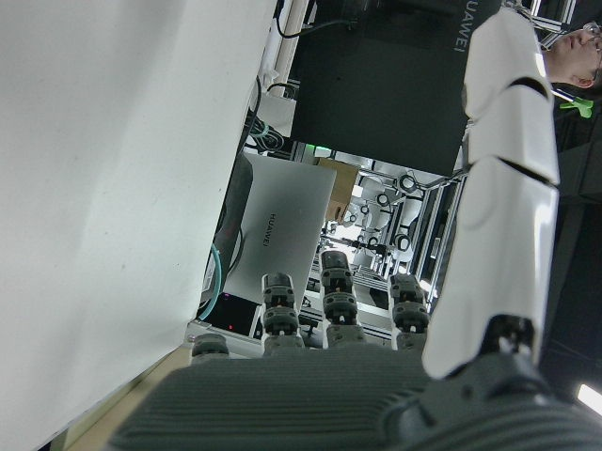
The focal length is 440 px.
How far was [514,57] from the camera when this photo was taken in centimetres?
10.2

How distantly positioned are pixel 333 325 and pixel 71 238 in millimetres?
171

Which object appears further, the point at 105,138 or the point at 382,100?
the point at 382,100

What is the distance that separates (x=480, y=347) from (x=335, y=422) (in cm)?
3.1

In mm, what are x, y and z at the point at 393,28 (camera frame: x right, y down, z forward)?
(162, -354, 771)

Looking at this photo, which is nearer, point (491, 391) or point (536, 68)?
point (491, 391)

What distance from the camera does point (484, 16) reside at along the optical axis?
74.0 cm

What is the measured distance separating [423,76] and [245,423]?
0.782m

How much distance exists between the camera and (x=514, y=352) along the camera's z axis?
7.7 centimetres

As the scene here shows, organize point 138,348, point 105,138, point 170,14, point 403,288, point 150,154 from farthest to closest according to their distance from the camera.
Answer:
1. point 138,348
2. point 150,154
3. point 170,14
4. point 105,138
5. point 403,288

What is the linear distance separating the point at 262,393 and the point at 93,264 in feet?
0.810

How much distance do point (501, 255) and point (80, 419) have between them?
364mm

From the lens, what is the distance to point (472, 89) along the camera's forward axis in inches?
4.26

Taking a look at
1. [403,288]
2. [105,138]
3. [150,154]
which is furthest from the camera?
[150,154]

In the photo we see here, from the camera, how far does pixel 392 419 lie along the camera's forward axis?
85 millimetres

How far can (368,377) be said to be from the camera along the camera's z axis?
9.6 cm

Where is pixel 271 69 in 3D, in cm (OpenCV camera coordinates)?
(-7.1, -36.5, 100.3)

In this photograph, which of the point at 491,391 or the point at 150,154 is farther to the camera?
the point at 150,154

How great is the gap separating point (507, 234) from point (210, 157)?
437 mm

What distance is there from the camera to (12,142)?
19.8 centimetres

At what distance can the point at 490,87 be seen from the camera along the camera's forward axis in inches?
4.04

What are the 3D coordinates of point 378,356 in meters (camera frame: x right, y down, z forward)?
(0.018, 0.030, 0.104)

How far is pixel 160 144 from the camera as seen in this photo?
35.3 centimetres
